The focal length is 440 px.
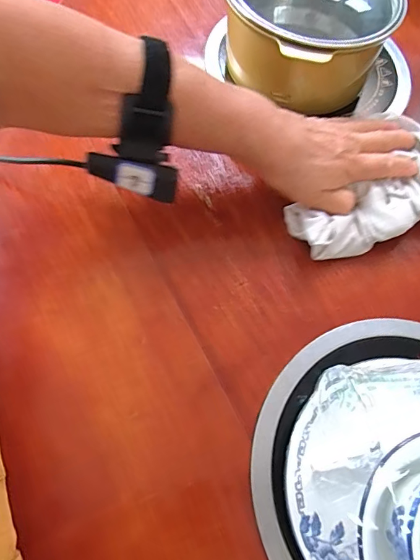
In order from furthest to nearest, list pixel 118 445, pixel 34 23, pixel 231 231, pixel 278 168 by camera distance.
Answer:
1. pixel 231 231
2. pixel 278 168
3. pixel 118 445
4. pixel 34 23

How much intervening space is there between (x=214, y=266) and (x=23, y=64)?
0.184 meters

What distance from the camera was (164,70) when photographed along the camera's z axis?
0.299m

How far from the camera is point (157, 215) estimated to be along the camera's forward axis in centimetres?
37.9

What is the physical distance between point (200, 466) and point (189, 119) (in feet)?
0.773

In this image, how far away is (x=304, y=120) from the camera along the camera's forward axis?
0.348 metres

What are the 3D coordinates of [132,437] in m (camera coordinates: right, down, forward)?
(-0.050, 0.105, 0.305)

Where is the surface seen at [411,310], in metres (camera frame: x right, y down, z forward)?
(0.163, 0.024, 0.341)

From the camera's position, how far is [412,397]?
277 millimetres

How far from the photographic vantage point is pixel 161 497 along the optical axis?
28.9 cm

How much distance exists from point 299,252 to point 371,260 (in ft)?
0.205

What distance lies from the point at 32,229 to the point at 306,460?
27.4 centimetres

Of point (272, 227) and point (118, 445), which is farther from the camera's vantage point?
point (272, 227)

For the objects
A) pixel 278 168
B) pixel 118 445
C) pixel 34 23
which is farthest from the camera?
pixel 278 168

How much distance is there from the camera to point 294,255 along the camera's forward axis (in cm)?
36.5

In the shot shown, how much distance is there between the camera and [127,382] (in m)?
0.320

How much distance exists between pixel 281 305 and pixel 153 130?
16.2 cm

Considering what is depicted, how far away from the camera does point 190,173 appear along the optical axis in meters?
0.398

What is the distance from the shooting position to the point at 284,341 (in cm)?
33.4

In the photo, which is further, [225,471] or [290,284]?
[290,284]

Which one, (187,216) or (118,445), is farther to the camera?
(187,216)

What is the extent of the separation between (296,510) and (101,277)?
21.6cm

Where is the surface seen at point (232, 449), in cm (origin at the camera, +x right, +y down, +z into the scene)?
(1.7, 11.4, 29.9)
